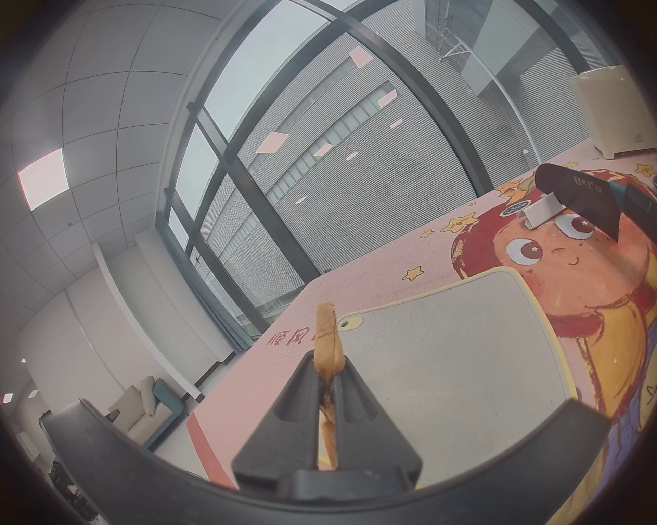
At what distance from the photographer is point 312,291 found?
1.864ft

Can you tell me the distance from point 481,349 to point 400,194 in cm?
115.4

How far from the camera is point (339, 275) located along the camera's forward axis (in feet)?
1.759

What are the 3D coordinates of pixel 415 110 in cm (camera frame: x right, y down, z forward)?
(52.3, -89.5, 78.5)

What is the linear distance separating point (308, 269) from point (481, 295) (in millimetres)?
1494

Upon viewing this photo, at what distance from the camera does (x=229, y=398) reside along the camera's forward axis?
0.844 feet

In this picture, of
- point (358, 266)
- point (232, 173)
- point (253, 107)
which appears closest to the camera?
point (358, 266)

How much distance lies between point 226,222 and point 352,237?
1.519 m

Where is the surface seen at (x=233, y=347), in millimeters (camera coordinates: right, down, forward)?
(-1624, 1498, 2720)

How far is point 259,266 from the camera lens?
200.5cm

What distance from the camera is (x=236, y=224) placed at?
6.097 ft

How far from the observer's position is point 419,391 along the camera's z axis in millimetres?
111

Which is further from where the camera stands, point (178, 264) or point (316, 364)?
point (178, 264)

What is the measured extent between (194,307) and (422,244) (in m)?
3.458

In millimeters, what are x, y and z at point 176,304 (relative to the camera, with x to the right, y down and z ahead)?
(-2546, 714, 2413)

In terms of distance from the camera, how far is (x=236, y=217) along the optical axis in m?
1.805

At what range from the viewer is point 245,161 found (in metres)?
1.451

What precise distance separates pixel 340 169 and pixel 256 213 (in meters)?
0.817

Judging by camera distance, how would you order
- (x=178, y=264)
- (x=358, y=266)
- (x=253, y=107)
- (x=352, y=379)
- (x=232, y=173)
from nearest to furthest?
1. (x=352, y=379)
2. (x=358, y=266)
3. (x=253, y=107)
4. (x=232, y=173)
5. (x=178, y=264)

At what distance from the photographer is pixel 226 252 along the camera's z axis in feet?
7.213

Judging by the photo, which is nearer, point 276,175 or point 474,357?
point 474,357

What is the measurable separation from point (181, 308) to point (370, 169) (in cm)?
337.8
